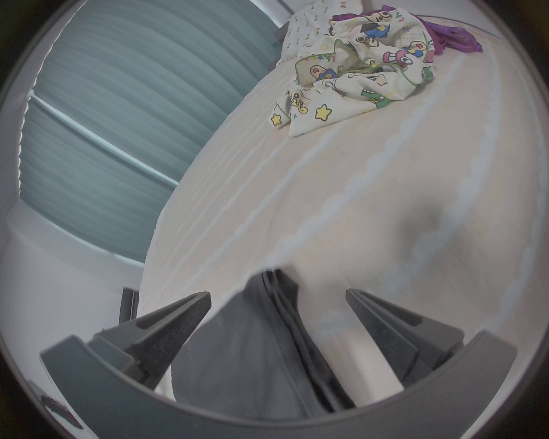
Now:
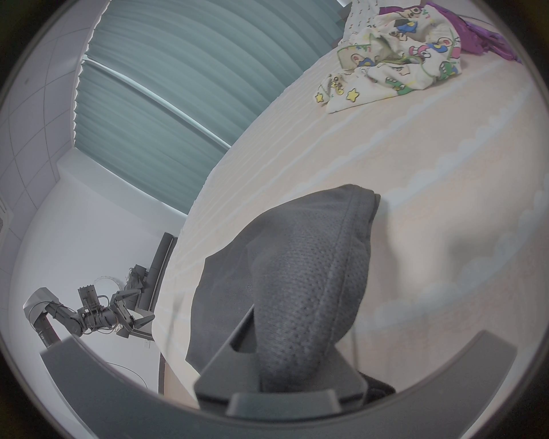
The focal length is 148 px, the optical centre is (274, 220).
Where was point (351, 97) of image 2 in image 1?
[321, 115]
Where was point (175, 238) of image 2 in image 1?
[136, 294]
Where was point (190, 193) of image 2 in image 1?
[142, 239]
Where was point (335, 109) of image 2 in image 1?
[301, 132]
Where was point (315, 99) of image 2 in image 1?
[270, 122]
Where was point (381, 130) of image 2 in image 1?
[376, 154]
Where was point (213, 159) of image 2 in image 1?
[161, 199]
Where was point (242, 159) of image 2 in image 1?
[193, 199]
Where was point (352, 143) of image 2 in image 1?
[343, 174]
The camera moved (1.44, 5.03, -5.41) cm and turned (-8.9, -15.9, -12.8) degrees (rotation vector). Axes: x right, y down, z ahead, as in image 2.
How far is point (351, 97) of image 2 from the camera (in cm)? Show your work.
Match in image 1: (321, 115)
Lens distortion: too large to triangulate
Depth ≈ 17.0 cm
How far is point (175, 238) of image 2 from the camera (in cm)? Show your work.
Match in image 1: (136, 294)
Lens distortion: too large to triangulate
Depth ≈ 211.6 cm
